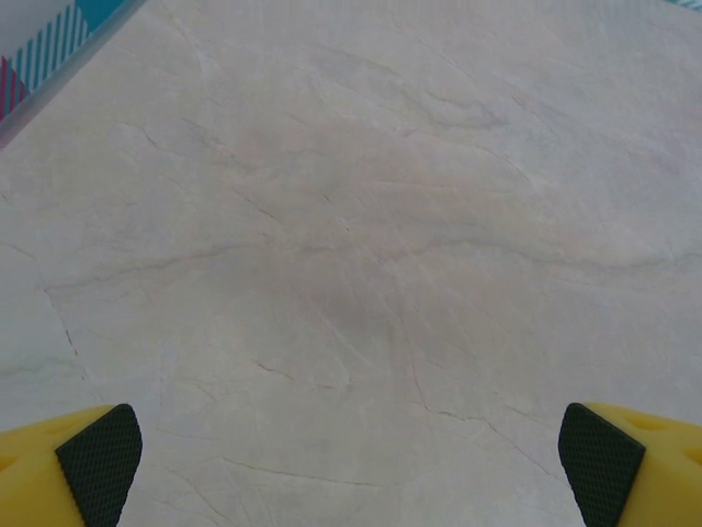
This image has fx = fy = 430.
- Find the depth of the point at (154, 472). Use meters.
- Approx. 0.227 meters.
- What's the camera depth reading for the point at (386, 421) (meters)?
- Approx. 0.248 meters.
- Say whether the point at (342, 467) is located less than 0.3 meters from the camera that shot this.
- Yes.
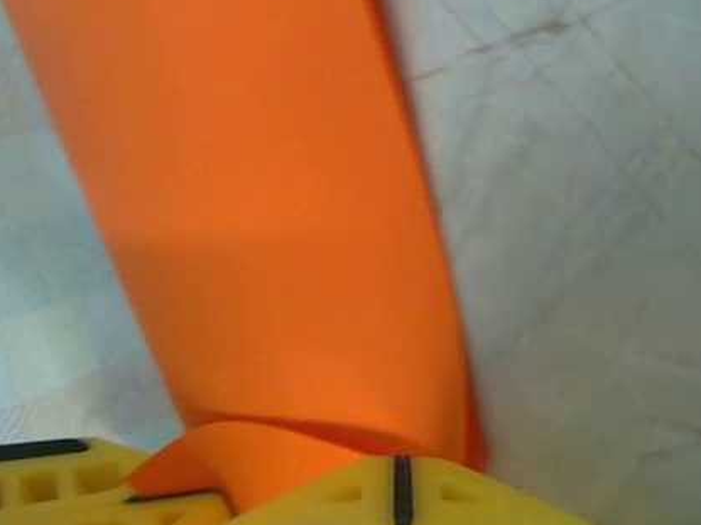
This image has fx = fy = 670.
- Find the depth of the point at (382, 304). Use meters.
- Approx. 0.099 meters.
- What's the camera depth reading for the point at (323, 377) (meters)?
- Approx. 0.116 meters.
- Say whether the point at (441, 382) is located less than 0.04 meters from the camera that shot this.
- No.
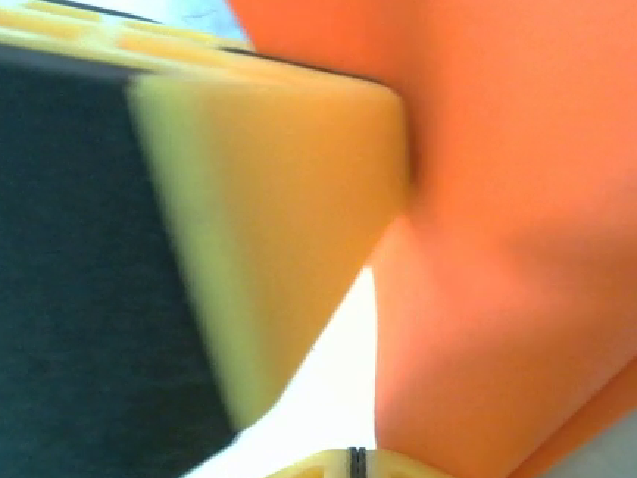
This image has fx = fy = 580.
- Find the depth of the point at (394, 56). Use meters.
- Approx. 0.068 meters.
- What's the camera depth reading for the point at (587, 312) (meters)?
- Approx. 0.057 meters.
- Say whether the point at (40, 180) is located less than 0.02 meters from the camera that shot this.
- No.
